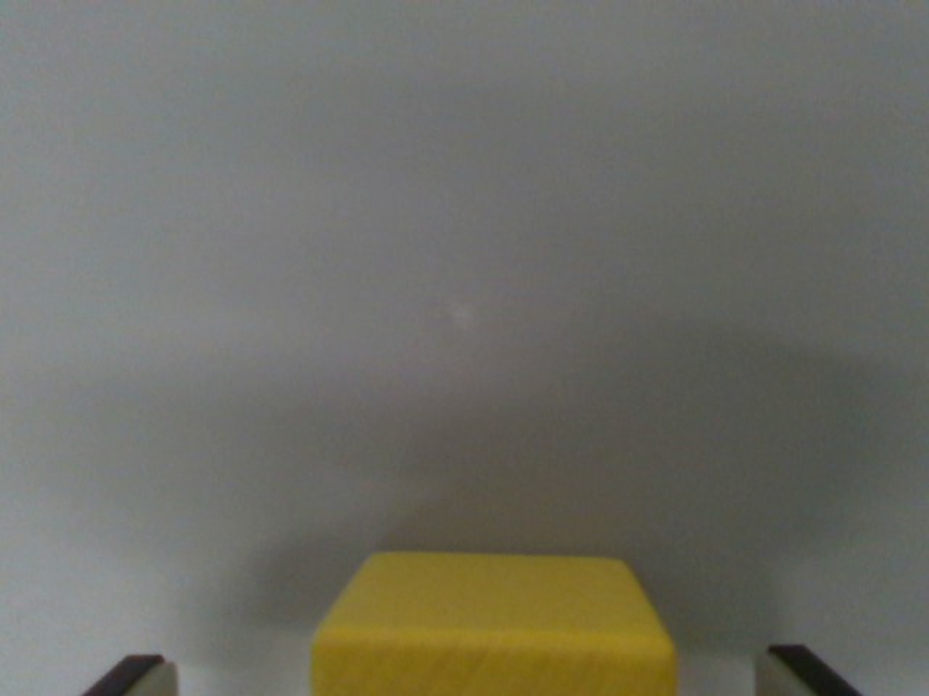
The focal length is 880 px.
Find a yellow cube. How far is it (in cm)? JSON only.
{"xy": [437, 624], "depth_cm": 11.7}
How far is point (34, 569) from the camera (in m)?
0.15
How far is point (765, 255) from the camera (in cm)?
15.1
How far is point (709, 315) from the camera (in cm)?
15.1
